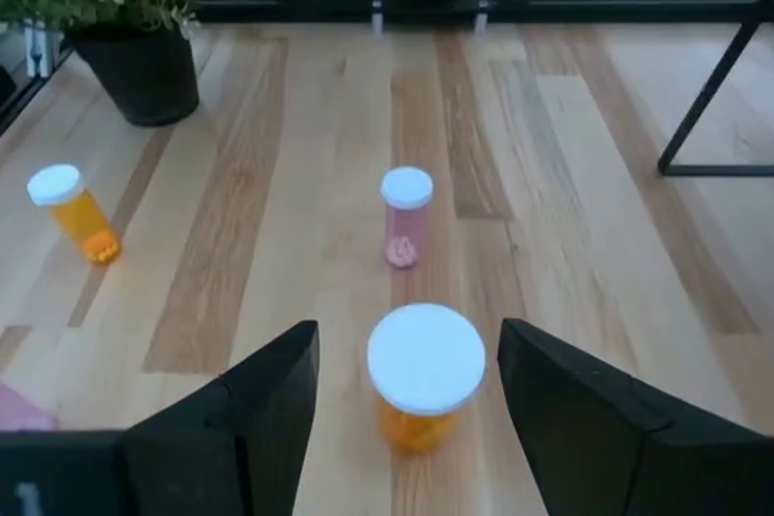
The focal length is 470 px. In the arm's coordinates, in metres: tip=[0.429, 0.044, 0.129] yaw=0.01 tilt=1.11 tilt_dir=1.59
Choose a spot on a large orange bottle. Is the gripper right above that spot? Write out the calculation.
Large orange bottle: pixel (426, 376)
Where the gripper would land: (398, 506)
Offset right in the picture ≈ 0.010 m
Offset up in the picture ≈ 0.025 m
Picture right, in the arm's axes = (cos(yaw), sin(yaw)) = (cos(0.01), sin(0.01)) = (1.000, 0.010)
Picture up, in the arm's axes = (-sin(yaw), cos(yaw)) = (-0.010, 1.000)
Move = offset right × picture right + offset up × picture up = 0.010 × (1.000, 0.010) + 0.025 × (-0.010, 1.000) = (0.010, 0.025) m
Target = tip + move = (0.429, 0.044) + (0.010, 0.025) = (0.439, 0.069) m
Distance to move = √(0.010² + 0.025²) = 0.027 m
Lined up (within 0.02 m)? 0.027 ≥ 0.02, so no
